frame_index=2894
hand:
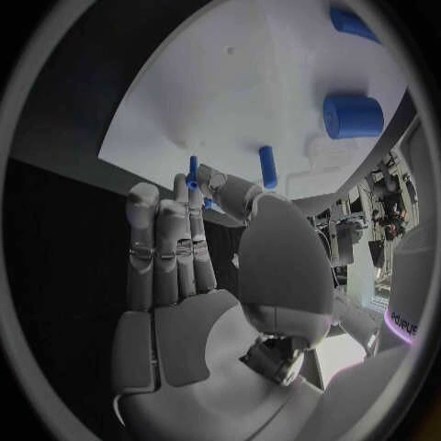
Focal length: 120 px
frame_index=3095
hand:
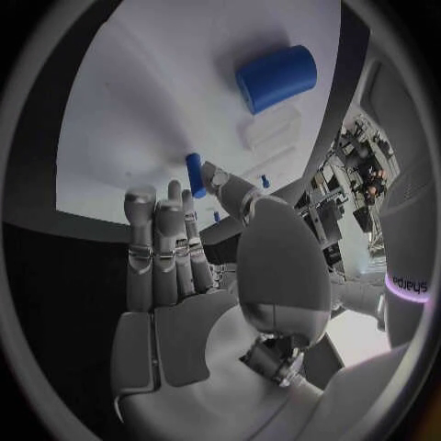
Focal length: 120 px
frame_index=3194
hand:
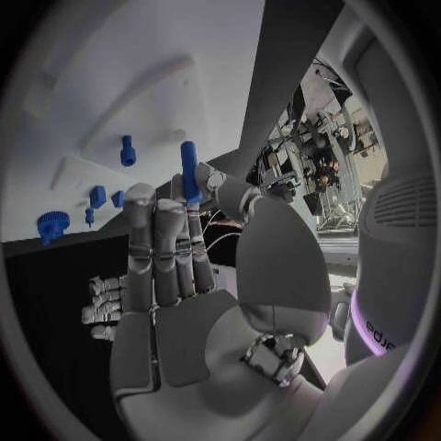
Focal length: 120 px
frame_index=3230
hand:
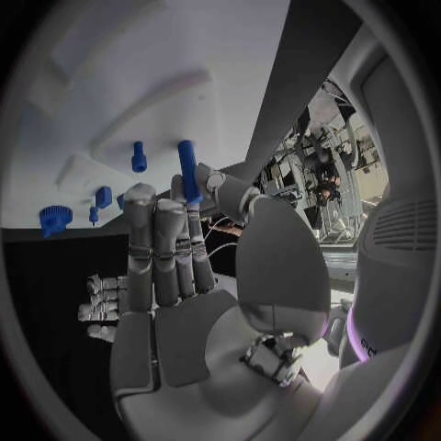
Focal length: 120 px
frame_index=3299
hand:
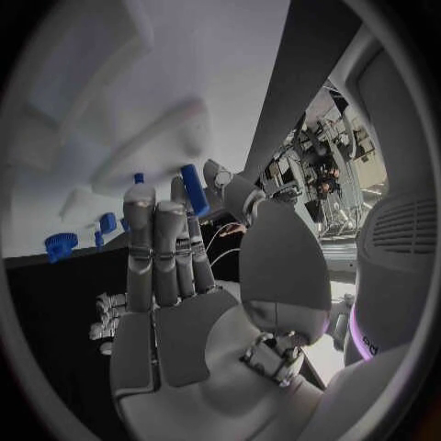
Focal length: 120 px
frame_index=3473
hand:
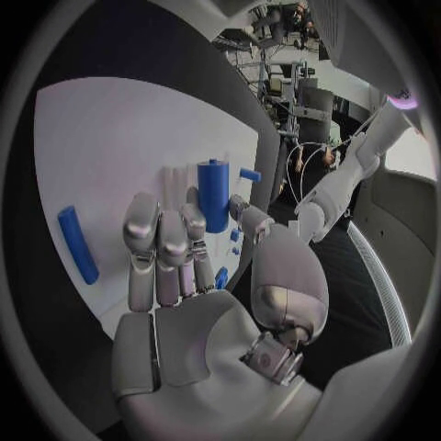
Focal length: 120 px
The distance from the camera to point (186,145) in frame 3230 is eleven centimetres.
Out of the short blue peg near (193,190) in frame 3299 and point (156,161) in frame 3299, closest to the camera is point (156,161) in frame 3299.
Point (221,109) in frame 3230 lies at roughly ten centimetres from the camera.
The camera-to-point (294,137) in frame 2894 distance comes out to twelve centimetres.
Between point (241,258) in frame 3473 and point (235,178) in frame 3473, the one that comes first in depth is point (235,178) in frame 3473.
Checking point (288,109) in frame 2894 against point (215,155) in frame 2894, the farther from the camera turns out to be point (215,155) in frame 2894.
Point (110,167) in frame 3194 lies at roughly ten centimetres from the camera.
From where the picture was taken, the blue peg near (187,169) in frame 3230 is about eleven centimetres away.
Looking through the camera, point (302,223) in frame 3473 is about thirty-four centimetres away.
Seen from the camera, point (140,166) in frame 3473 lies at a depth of ten centimetres.
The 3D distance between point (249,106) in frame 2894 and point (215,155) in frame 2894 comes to seven centimetres.
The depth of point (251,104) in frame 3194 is twelve centimetres.
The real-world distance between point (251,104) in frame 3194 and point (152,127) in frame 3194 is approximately eleven centimetres.
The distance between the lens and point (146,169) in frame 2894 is seventeen centimetres.
